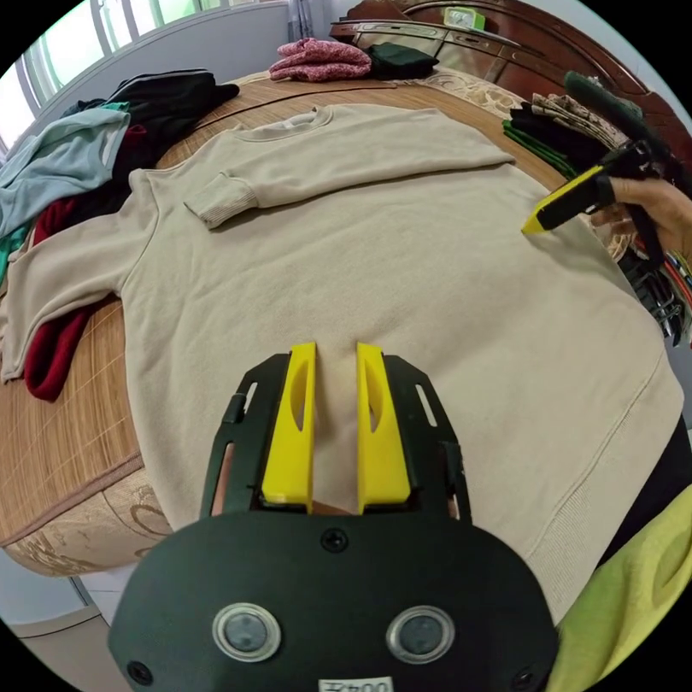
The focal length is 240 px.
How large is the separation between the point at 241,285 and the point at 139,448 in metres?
0.21

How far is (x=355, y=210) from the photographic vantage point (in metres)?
0.28

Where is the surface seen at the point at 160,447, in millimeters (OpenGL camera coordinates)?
(-174, -95, -173)

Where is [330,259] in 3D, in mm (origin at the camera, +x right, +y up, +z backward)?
(-17, 94, -252)

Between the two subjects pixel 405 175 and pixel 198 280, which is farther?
pixel 405 175

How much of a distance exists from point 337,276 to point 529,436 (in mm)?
250

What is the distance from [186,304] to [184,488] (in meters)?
0.19

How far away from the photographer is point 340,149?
12.43 inches

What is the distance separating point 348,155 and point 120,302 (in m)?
0.41

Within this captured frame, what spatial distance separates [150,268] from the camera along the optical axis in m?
0.25

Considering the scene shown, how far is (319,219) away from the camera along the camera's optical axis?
10.79 inches

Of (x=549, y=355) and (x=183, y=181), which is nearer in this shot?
(x=549, y=355)

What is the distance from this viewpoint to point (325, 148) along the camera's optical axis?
318 mm

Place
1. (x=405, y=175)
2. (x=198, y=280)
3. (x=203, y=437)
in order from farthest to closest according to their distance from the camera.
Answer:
(x=405, y=175) > (x=198, y=280) > (x=203, y=437)

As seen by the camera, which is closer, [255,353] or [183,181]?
[255,353]

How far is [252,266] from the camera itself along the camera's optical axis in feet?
0.82

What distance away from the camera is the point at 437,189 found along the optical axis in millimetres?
302

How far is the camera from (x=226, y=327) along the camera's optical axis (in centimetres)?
22.4

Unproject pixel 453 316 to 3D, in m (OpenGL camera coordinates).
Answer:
(0.107, 0.030, -0.227)

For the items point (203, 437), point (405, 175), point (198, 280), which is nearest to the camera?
point (203, 437)

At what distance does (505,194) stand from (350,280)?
13.22 inches

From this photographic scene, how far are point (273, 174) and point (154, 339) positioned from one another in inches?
11.14

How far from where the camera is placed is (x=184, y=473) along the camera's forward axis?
0.560 ft
